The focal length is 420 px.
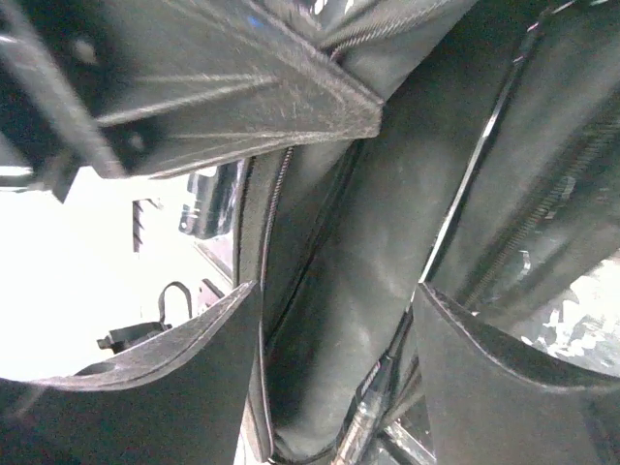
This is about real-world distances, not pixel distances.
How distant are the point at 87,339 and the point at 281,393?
47.3 cm

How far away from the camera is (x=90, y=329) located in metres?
0.732

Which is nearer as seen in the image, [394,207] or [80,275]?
[394,207]

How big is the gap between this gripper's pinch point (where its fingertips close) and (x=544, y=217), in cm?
13.7

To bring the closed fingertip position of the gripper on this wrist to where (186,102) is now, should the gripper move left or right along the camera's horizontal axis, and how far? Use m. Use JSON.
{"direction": "left", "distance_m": 0.043}

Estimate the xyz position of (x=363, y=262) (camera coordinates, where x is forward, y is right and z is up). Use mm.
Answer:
(322, 42, -23)

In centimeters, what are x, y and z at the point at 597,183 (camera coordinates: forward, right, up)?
(19.3, 14.1, 2.4)

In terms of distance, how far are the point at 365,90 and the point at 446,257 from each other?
0.170m

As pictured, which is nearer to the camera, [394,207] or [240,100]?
[240,100]

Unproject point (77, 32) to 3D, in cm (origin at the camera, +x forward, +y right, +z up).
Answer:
(10.3, -5.5, 4.8)

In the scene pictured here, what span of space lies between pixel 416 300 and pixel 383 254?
0.544 feet

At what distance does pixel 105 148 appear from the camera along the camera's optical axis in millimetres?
119

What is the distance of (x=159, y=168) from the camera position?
0.130 meters

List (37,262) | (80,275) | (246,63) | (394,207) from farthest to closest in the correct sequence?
(80,275)
(37,262)
(394,207)
(246,63)

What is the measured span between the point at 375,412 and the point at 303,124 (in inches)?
10.39

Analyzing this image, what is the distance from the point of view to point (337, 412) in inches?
14.12

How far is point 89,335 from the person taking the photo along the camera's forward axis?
734 mm

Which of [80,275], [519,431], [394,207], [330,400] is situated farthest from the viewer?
[80,275]

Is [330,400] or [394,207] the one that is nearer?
[394,207]

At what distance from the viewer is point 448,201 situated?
0.259 meters

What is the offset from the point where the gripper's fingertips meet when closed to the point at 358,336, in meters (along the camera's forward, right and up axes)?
(0.186, 0.030, -0.063)

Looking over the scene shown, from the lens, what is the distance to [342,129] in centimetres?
13.0

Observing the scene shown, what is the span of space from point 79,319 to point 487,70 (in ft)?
2.355

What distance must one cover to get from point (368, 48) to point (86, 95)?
0.241 feet

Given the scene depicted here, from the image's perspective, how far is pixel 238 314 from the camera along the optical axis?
116mm

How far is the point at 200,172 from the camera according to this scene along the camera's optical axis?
0.394 metres

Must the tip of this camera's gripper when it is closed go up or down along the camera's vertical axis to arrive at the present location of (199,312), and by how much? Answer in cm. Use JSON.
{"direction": "down", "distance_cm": 8.6}
